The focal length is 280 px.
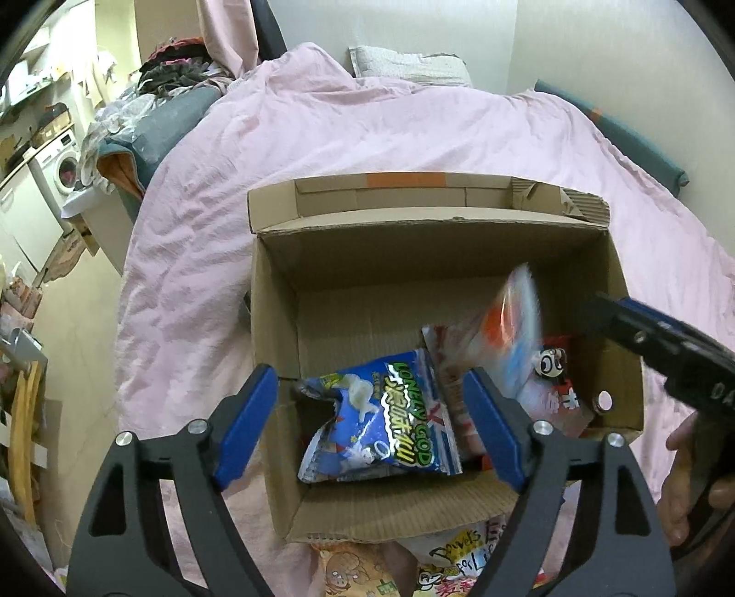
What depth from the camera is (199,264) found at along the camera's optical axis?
11.97 inches

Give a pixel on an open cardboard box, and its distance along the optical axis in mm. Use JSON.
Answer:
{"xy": [432, 225], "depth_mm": 165}

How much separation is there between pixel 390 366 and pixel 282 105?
676 mm

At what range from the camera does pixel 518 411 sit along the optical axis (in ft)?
0.26

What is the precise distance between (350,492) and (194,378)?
0.19 meters

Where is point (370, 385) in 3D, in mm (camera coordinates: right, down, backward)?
(1, 62, -188)

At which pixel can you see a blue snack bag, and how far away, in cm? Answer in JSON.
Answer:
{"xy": [386, 423], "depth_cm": 17.5}

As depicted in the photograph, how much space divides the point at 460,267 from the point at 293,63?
2.606 feet

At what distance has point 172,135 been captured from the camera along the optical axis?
0.31m

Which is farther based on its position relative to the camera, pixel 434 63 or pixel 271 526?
pixel 434 63

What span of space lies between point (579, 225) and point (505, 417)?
18.3 centimetres

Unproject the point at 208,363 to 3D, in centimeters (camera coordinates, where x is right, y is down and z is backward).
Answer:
(-16.3, 6.9, -24.9)

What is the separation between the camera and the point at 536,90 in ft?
3.15

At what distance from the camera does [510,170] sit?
1.603 ft

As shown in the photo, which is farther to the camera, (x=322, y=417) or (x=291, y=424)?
(x=322, y=417)

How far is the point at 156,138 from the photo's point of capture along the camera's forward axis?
0.27 metres

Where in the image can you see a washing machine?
(60, 166)

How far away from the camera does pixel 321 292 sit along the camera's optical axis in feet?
0.83

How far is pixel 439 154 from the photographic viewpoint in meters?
0.48

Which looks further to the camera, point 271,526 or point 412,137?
point 412,137
